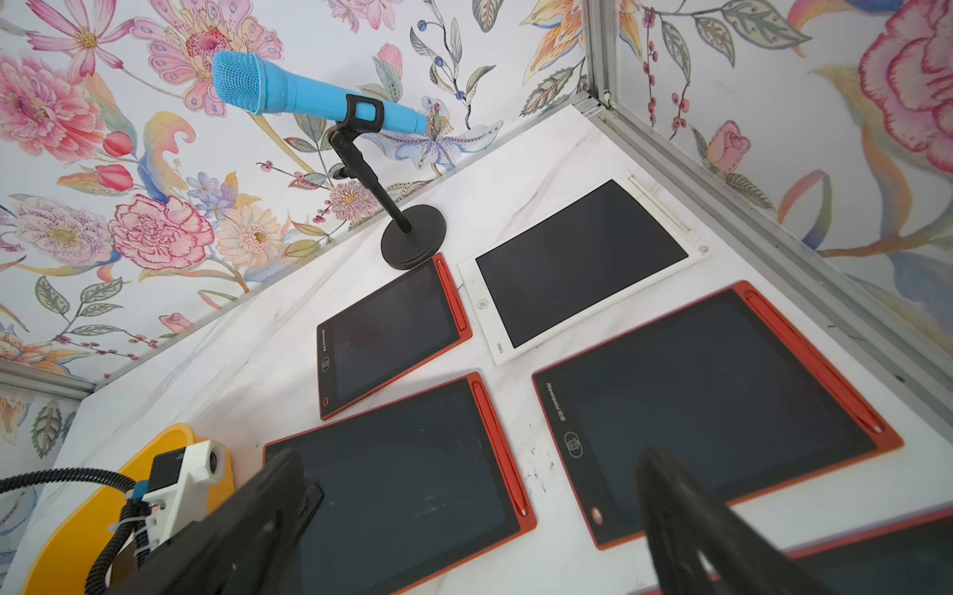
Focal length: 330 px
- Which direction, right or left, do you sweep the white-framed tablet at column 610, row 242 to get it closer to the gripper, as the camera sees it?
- Left.
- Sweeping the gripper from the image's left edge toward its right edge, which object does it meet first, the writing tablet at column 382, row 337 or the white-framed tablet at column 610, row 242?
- The writing tablet.
